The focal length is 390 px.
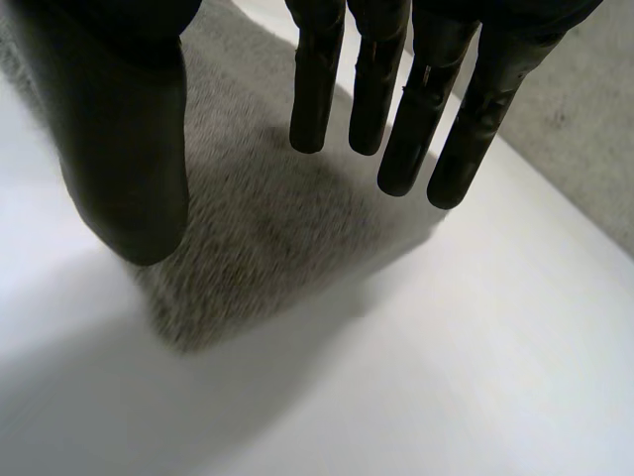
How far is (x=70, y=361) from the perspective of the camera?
0.113 metres

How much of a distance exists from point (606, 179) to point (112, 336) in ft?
2.224

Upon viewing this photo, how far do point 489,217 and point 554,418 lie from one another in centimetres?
19.0

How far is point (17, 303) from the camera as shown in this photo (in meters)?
0.116

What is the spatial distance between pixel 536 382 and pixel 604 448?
4.9 cm

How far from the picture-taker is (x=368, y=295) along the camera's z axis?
0.655ft

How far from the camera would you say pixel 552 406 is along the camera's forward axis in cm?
22.2

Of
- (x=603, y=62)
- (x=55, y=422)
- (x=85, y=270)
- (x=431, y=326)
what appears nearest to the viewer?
(x=55, y=422)

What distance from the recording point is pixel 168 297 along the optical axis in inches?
5.53

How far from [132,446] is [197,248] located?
0.249 ft

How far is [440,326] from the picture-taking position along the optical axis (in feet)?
0.703

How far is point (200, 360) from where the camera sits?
13.2 centimetres

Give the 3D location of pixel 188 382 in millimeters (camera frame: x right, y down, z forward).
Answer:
(-40, 48, 126)

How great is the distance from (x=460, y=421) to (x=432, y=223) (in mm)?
143

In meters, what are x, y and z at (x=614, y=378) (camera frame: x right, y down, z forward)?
(0.221, 0.106, 0.284)

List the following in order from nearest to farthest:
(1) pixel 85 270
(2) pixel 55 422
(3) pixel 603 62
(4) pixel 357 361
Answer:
(2) pixel 55 422 → (1) pixel 85 270 → (4) pixel 357 361 → (3) pixel 603 62

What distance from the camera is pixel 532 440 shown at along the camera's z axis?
19.4 cm

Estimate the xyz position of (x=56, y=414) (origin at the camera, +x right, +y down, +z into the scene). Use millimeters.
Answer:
(-69, 48, 104)

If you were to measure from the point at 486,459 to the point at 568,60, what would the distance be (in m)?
0.606

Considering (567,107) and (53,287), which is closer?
(53,287)

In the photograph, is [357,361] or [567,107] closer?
[357,361]

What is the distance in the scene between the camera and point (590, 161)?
0.577 metres

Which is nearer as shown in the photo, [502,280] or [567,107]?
[502,280]
